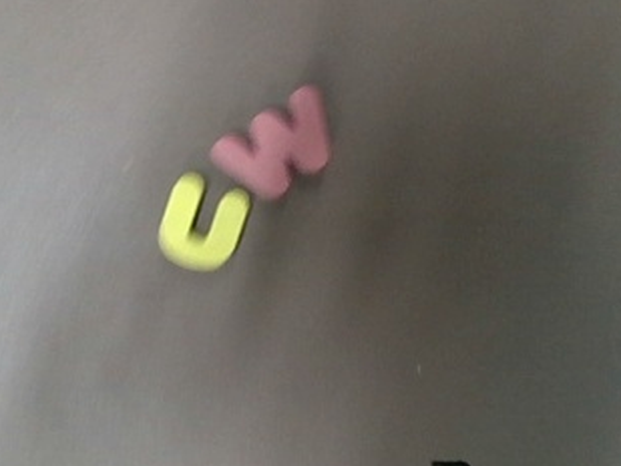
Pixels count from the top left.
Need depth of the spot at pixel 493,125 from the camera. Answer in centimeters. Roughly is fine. 25 centimeters
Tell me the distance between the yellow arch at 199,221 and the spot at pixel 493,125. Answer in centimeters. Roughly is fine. 10 centimeters
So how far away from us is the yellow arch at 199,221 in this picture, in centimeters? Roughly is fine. 24 centimeters
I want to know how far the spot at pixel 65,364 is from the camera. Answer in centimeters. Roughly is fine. 23 centimeters
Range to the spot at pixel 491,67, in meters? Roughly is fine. 0.25 meters
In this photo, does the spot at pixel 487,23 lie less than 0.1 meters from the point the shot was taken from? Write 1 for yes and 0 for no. 0
